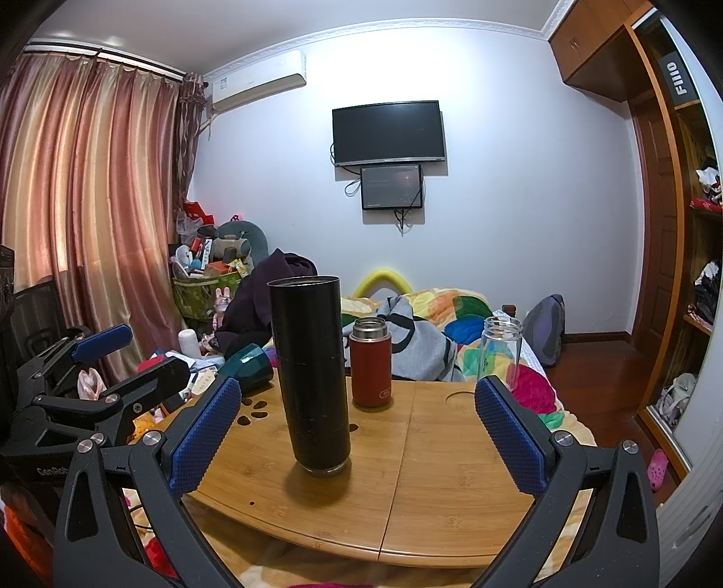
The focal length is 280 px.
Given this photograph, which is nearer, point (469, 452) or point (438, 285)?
point (469, 452)

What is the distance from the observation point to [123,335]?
0.167m

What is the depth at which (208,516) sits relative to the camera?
0.639ft

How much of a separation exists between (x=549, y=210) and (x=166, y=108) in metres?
3.003

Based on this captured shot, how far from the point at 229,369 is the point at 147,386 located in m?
0.340

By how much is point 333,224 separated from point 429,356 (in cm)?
148.6

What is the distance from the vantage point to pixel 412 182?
1.648 m

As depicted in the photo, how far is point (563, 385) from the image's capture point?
127.6 cm

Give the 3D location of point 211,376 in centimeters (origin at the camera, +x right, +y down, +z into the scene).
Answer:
(-47.6, 25.1, 81.3)

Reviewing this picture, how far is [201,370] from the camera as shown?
2.837 ft

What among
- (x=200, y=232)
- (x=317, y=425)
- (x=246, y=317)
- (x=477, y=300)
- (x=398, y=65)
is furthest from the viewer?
(x=200, y=232)

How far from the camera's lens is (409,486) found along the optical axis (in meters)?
0.239

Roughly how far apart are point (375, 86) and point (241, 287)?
5.356ft

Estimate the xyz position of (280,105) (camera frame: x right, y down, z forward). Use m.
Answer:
(-0.576, -1.512, 1.723)

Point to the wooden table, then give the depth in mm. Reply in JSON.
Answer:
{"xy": [452, 475], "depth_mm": 247}

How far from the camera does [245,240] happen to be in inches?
74.97

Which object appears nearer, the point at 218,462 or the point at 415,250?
the point at 218,462

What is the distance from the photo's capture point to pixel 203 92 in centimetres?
171.6
